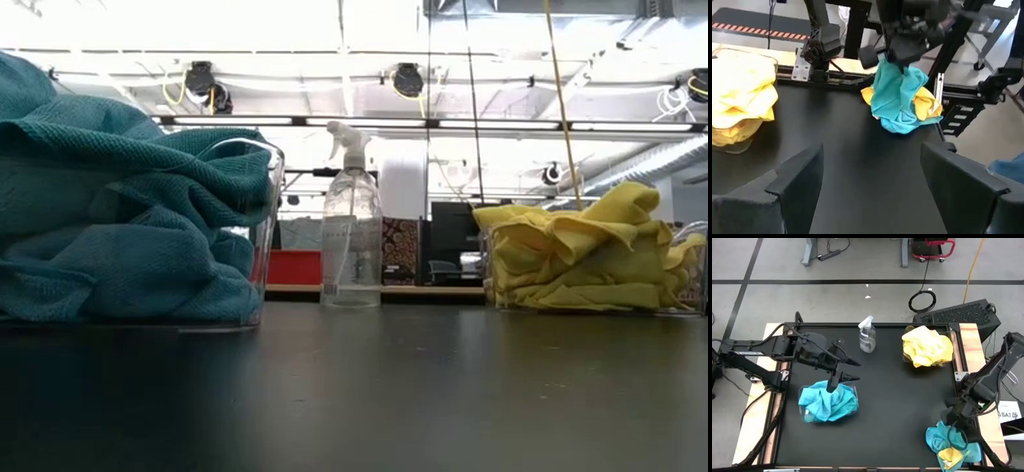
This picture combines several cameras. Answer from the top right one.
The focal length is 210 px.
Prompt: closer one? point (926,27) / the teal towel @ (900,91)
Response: Point (926,27)

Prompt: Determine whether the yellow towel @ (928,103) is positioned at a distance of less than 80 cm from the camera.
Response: Yes

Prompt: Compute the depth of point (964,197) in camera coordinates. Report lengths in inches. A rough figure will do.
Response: 3 in

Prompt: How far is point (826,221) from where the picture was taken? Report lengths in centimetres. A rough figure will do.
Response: 41 cm

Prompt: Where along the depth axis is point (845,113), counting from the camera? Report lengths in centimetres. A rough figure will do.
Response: 61 cm

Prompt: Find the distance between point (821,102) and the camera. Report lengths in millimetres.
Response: 617 mm

